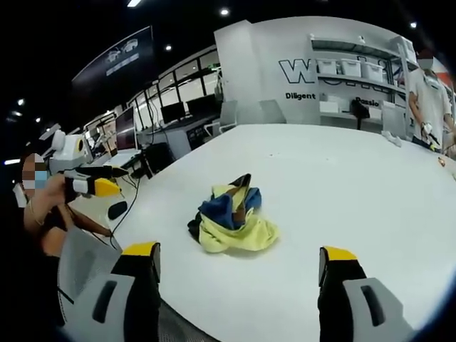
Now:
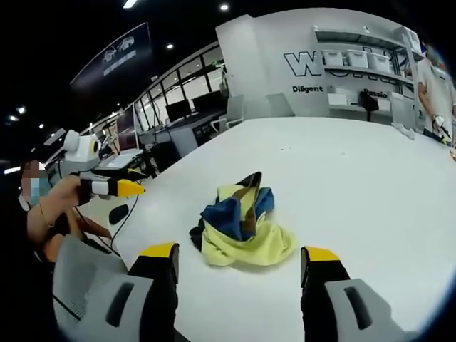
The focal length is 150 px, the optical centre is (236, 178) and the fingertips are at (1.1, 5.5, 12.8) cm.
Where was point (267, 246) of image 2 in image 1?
[255, 234]
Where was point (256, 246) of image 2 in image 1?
[246, 234]
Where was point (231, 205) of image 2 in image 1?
[225, 201]
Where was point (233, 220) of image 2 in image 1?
[226, 213]
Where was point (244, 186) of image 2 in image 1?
[236, 186]
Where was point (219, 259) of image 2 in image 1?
[214, 246]
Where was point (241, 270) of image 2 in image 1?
[232, 256]
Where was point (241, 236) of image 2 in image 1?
[233, 225]
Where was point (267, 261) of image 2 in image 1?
[255, 247]
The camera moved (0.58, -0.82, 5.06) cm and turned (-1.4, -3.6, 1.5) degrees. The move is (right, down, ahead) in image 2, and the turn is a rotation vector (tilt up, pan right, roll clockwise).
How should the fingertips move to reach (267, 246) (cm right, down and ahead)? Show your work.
Same point in image 1: (255, 234)
Lens distortion: too large to triangulate
Estimated depth ≈ 20.6 cm
Right of the camera ≈ 4.7 cm
Down from the camera ≈ 10.1 cm
From the fingertips = (right, down, depth) - fingertips = (4.7, 10.1, 20.6) - (1.1, 5.5, 12.8) = (3.6, 4.6, 7.8) cm
Between the fingers? no
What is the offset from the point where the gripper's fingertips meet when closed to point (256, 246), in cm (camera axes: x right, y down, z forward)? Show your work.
Same point in image 1: (246, 234)
Lens distortion: too large to triangulate
Estimated depth ≈ 20.9 cm
Right of the camera ≈ 3.1 cm
Down from the camera ≈ 10.3 cm
From the fingertips = (right, down, depth) - fingertips = (3.1, 10.3, 20.9) - (1.1, 5.5, 12.8) = (2.0, 4.8, 8.1) cm
Between the fingers? no
